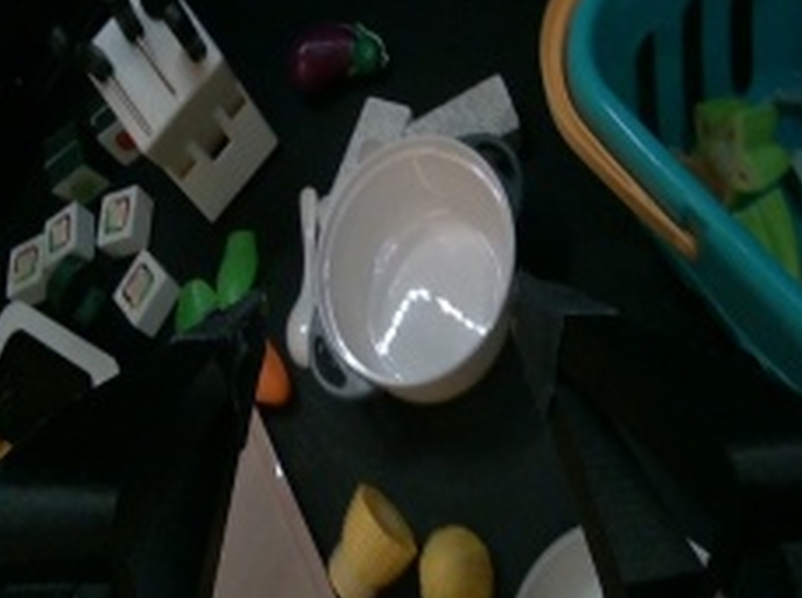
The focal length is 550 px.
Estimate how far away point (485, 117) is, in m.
0.368
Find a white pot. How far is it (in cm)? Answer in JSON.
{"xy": [422, 271], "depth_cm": 36.5}
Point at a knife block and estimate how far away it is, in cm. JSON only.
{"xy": [187, 106], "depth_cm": 36.0}
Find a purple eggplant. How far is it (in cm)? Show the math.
Pixel: (337, 50)
Edge pixels: (291, 69), (381, 39)
Span in the image = sqrt((381 - 291)^2 + (69 - 39)^2) = 95 px
True span: about 7.3 cm
Distance = focal length * true span / span in the image = 550 * 7.3 / 95 = 42.3 cm
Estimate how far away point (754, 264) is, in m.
0.179
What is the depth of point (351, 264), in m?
0.359
